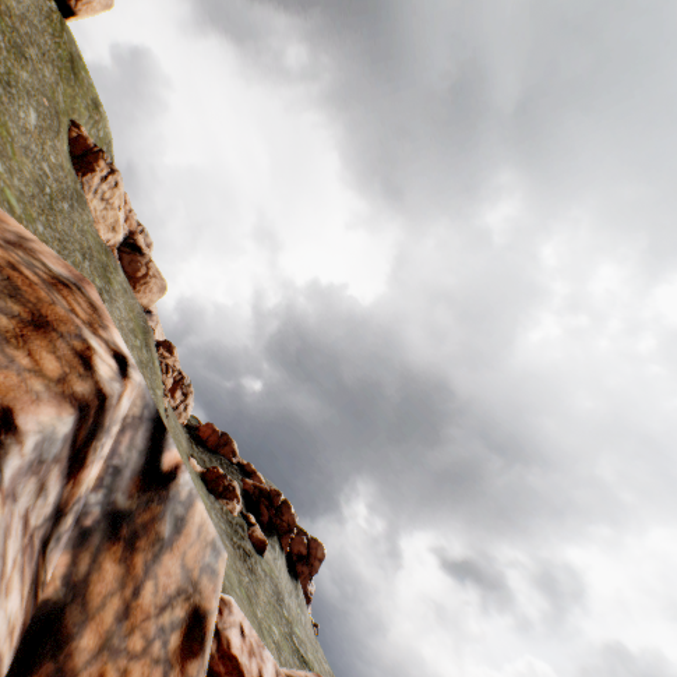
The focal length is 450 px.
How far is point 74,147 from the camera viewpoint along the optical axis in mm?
53157

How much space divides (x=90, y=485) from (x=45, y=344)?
1474 mm

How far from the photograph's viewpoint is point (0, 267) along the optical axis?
343 centimetres

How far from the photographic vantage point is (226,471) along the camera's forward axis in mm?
63743

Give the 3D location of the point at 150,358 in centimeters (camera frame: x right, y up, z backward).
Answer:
(-2135, -207, -4901)

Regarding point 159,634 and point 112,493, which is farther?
point 159,634

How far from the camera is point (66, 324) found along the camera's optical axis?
385cm

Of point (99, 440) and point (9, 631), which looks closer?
point (9, 631)

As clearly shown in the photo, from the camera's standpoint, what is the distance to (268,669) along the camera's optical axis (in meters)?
13.0

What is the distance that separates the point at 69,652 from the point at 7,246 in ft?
11.8

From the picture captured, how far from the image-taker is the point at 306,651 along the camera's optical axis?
1928 inches

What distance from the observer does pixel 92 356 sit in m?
4.00

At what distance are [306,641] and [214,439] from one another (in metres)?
29.3

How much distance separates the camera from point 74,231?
4038cm

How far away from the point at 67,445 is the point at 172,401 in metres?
62.2

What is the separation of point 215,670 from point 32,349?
11137 mm

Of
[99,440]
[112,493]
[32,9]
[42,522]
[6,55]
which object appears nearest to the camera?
[42,522]

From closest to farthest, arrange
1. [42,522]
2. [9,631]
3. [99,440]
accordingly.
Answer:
[9,631], [42,522], [99,440]

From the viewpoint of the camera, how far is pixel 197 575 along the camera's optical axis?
565 centimetres

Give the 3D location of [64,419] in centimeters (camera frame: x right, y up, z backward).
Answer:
(-200, -58, -316)

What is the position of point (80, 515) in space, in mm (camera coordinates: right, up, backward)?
(-2378, -1604, -4036)

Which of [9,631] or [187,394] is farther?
[187,394]

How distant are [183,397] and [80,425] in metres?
63.8
